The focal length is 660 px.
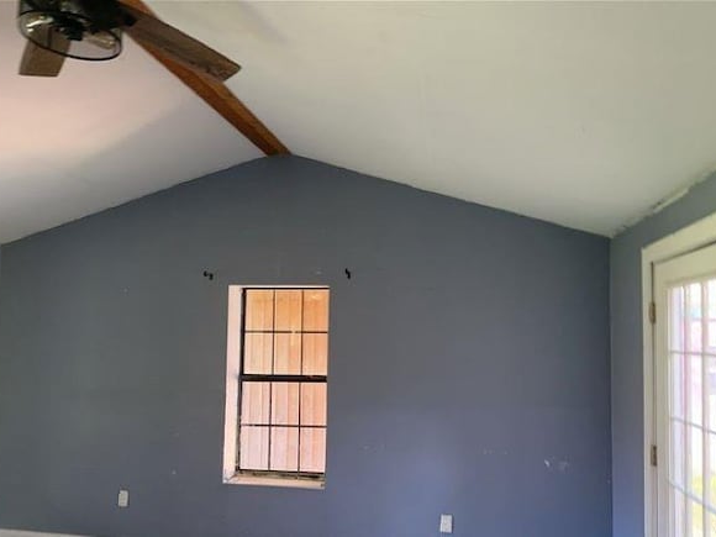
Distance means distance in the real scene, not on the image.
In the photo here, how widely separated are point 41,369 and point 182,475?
1.32m

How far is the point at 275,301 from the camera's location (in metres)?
4.98

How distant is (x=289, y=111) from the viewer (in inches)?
137

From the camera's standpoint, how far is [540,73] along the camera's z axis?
200 cm

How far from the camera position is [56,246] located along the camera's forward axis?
491cm

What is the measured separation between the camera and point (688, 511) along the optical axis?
2688 mm

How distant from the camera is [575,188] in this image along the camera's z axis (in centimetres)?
319

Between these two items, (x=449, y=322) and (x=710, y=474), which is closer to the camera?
(x=710, y=474)

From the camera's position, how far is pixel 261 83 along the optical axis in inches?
121

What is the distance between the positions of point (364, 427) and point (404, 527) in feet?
2.22

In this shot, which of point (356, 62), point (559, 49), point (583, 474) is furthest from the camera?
point (583, 474)

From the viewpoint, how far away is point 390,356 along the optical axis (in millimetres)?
4395

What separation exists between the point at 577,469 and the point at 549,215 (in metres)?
1.59

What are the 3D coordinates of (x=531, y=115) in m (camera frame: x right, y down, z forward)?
(0.62, -0.55, 2.38)

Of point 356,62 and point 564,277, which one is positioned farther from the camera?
point 564,277

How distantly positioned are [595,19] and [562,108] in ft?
2.11

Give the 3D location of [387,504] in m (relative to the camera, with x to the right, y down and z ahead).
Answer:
(0.19, 1.53, 4.32)

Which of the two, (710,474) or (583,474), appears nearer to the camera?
(710,474)

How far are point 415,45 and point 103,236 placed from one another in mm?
3475

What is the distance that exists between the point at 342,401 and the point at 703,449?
7.83ft

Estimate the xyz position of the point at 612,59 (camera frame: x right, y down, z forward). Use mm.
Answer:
(674, -551, 1757)

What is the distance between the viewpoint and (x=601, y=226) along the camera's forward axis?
12.7 ft

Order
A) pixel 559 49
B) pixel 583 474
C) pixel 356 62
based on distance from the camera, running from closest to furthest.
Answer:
pixel 559 49, pixel 356 62, pixel 583 474
